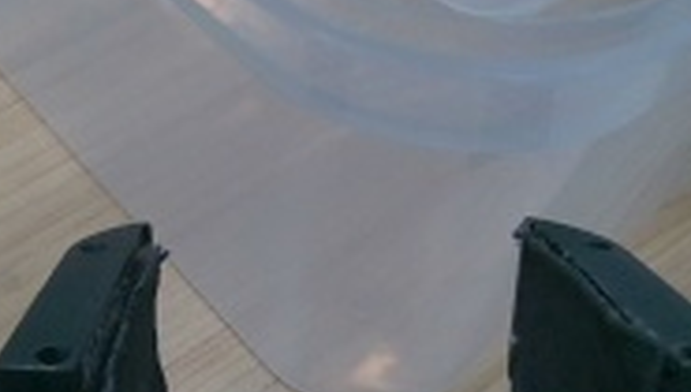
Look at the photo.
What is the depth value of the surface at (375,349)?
The depth is 5.7 inches.
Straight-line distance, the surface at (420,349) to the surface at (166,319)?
It's about 2.4 inches.
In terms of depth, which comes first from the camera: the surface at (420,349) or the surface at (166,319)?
The nearer one is the surface at (420,349).
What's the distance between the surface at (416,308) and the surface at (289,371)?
Roughly 1.9 inches in a straight line.
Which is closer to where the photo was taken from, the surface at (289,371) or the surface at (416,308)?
Looks like the surface at (416,308).
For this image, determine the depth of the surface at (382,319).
Maybe 5.2 inches.
